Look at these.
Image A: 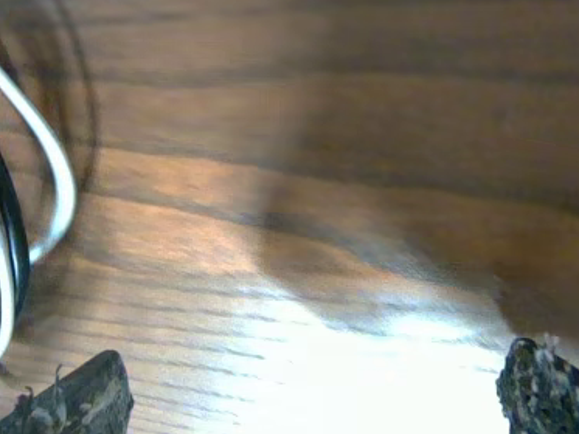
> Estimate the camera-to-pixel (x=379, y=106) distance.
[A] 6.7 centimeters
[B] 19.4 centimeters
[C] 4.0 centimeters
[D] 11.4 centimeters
D
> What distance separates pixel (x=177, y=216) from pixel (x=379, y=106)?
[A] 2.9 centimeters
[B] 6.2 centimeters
B
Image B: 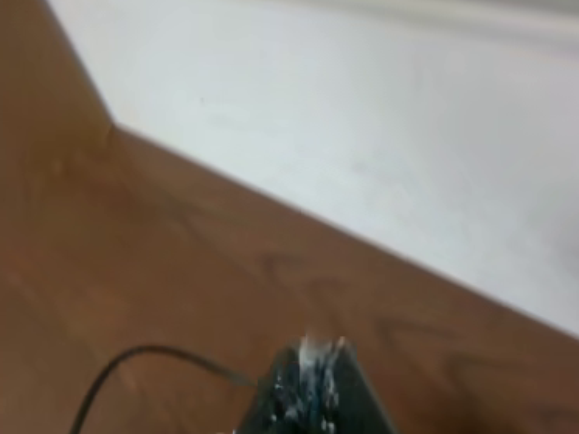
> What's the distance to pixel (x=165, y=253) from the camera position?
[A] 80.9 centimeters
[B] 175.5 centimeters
A
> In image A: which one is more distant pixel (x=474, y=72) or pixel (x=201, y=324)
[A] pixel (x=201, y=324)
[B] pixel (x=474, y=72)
A
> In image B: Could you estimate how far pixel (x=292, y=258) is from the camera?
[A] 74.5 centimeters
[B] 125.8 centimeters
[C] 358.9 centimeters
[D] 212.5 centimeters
A
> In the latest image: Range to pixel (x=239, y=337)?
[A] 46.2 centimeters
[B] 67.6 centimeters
B
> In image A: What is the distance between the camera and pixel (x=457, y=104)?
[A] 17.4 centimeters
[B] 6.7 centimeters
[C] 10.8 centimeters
C
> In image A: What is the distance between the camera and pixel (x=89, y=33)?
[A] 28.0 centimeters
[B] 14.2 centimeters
B
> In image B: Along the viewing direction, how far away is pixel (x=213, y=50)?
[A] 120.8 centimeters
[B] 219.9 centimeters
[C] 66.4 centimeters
C
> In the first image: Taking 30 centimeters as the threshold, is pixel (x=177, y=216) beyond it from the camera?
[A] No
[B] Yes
A
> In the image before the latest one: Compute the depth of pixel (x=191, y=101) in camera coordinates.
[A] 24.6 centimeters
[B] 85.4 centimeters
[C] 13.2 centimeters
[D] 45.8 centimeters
C
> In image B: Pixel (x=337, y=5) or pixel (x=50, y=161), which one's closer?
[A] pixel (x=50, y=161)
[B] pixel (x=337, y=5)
B
